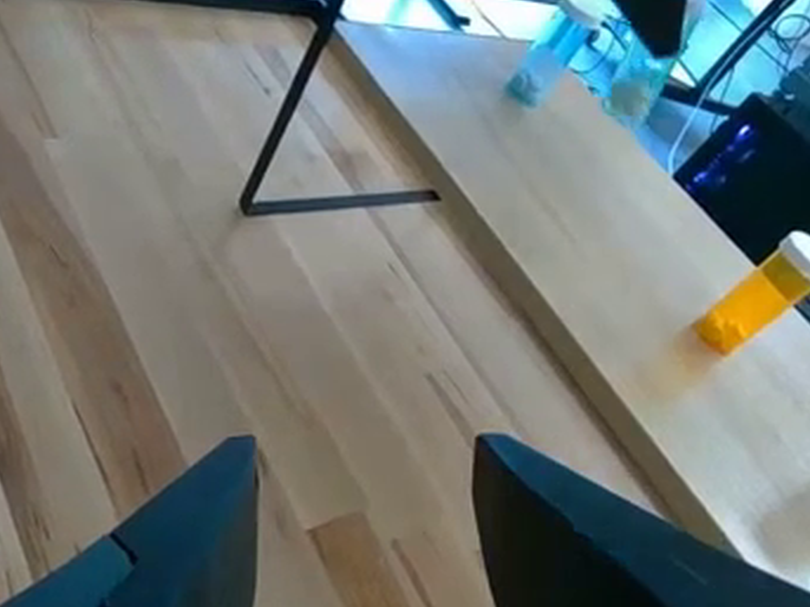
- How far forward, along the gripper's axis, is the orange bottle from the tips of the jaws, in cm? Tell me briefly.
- The orange bottle is 22.6 centimeters ahead.
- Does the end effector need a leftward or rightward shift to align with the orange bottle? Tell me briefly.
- I'm going with right.
